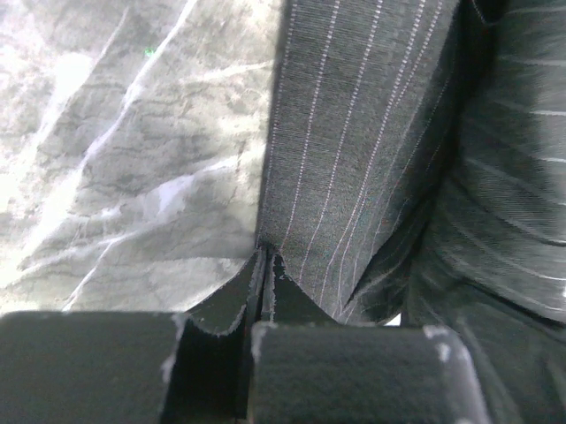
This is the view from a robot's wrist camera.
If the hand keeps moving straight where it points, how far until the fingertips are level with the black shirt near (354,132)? 2.1 cm.
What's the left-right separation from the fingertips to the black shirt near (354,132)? Right: 3.2 cm.
